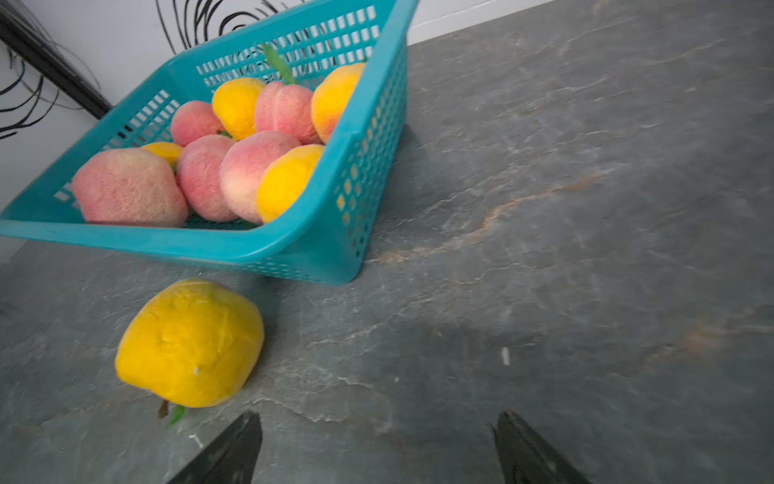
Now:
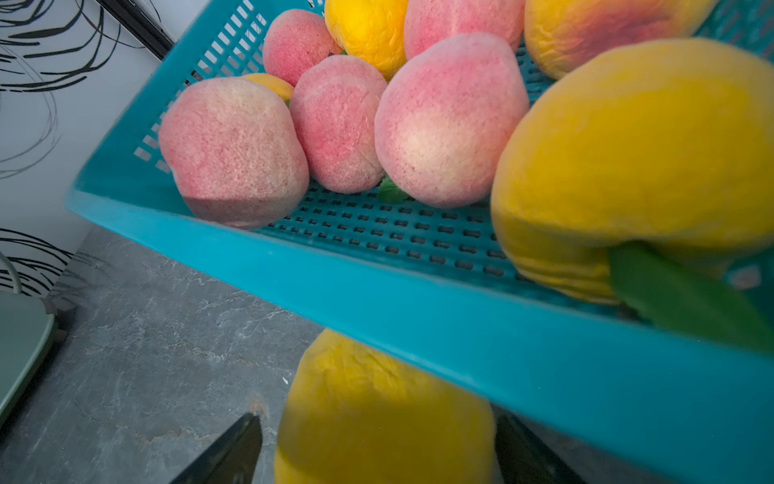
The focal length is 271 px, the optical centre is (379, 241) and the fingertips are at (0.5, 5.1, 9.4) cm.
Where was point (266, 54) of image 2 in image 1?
[172, 129]
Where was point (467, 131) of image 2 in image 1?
[255, 180]
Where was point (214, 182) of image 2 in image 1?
[108, 210]
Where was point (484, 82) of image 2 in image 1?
[263, 157]
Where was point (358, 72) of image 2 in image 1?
[221, 146]
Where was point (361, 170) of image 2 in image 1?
[223, 205]
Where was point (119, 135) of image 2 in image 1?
[44, 182]
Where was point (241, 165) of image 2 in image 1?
[128, 200]
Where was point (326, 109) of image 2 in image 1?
[195, 167]
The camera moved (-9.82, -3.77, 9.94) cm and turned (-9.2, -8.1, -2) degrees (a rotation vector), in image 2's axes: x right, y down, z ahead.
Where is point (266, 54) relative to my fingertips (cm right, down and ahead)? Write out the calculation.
Match in image 1: (172, 129)
Lens distortion: small
Corrected for the turn = (172, 129) rotated by (9.2, 8.1, 2) degrees = (218, 81)
Shift in x = 218 − 266 = -48 px
Pixels from centre = 218 − 379 = -161 px
Depth = (focal length × move right − pixels from centre × move ahead) / shift = (271 × (-9.82) − (-161) × 9.94) / (-48) = (-2661.22 − (-1600.34)) / (-48) = -1060.88 / (-48) = 22.1 cm
Right of the camera ≈ -9.2 cm
Down from the camera ≈ -14.2 cm
From the fingertips = (right, down, depth) − fingertips = (-9.2, -14.2, 22.1) − (0.5, 5.1, 9.4) = (-9.7, -19.3, 12.7) cm
Is that point where the fingertips would close? no
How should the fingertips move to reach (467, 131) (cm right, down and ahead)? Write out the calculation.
Match in image 1: (255, 180)
Lens distortion: small
Corrected for the turn = (255, 180) rotated by (9.2, 8.1, 2) degrees = (297, 133)
Shift in x = 297 − 467 = -170 px
Pixels from centre = 297 − 379 = -82 px
Depth = (focal length × move right − pixels from centre × move ahead) / shift = (271 × (-9.82) − (-82) × 9.94) / (-170) = (-2661.22 − (-815.08)) / (-170) = -1846.14 / (-170) = 10.9 cm
Right of the camera ≈ 3.5 cm
Down from the camera ≈ -4.1 cm
From the fingertips = (right, down, depth) − fingertips = (3.5, -4.1, 10.9) − (0.5, 5.1, 9.4) = (3.0, -9.2, 1.5) cm
Is that point where the fingertips would close? no
